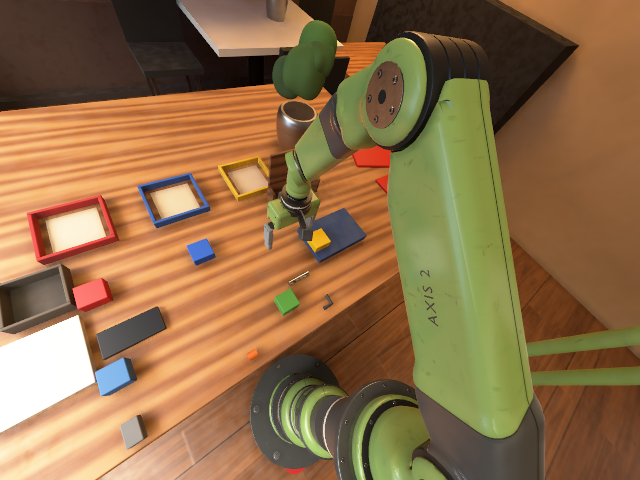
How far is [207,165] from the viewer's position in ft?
2.51

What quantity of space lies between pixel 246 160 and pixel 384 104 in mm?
702

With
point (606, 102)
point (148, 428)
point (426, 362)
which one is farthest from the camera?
point (606, 102)

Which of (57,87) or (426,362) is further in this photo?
(57,87)

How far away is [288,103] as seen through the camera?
80.1 cm

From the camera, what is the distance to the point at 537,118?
5.382ft

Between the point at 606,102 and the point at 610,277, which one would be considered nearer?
the point at 606,102

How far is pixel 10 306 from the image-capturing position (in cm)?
46.3

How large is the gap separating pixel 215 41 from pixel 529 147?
2.18 meters

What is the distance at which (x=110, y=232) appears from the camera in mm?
565

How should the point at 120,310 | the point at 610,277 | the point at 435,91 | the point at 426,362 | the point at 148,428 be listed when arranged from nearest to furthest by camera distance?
the point at 435,91 < the point at 426,362 < the point at 148,428 < the point at 120,310 < the point at 610,277

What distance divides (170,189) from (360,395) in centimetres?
69.9

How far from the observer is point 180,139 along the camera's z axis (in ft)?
2.61

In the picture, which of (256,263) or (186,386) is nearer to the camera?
(186,386)

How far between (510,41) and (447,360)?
2.07 meters

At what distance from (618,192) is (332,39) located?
2.02 m

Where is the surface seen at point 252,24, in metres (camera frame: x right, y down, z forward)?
(-0.427, -1.364, 1.507)

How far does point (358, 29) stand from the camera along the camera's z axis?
2.46 m

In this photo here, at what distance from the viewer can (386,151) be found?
1004 mm

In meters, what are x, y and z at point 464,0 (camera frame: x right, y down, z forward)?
(0.922, -1.529, 1.520)

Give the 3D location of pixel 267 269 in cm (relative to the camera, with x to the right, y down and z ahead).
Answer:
(-13.9, 7.8, 62.9)

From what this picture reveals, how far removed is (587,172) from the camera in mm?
1550

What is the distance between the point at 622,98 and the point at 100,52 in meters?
3.27
